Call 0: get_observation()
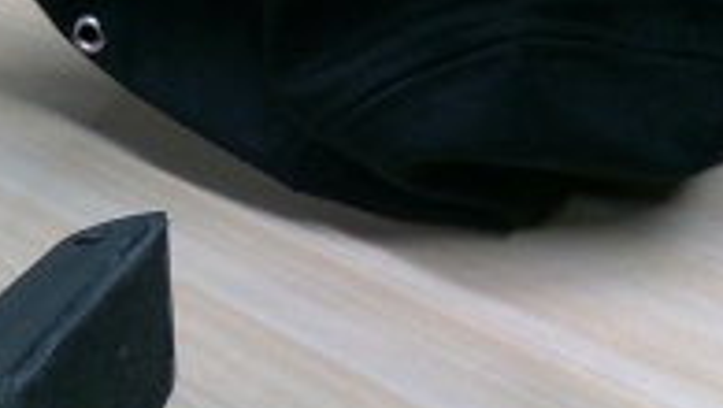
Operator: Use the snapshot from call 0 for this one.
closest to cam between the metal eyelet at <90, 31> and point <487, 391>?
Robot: Point <487, 391>
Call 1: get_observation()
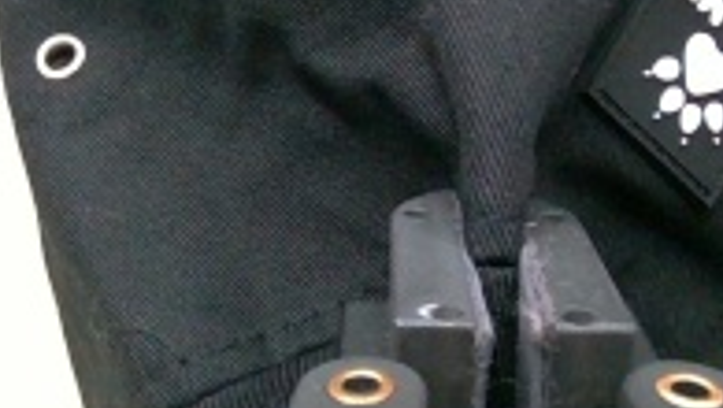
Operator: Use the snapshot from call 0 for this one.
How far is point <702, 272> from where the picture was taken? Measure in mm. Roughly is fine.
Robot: Approx. 207 mm
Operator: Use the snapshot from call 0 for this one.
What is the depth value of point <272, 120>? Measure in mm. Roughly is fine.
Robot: Approx. 215 mm
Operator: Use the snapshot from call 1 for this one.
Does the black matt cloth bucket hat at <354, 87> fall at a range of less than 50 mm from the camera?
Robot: No
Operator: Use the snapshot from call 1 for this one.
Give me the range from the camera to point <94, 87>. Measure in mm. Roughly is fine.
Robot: Approx. 122 mm
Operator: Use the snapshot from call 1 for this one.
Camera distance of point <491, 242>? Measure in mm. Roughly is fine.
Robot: Approx. 95 mm
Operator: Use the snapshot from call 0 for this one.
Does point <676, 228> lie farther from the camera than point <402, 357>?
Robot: Yes
